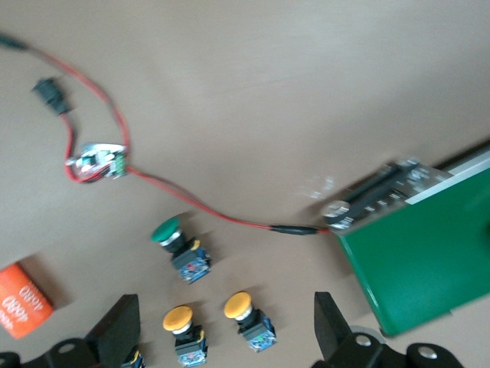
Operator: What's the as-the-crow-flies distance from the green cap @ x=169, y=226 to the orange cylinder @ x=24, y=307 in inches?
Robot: around 8.1 in
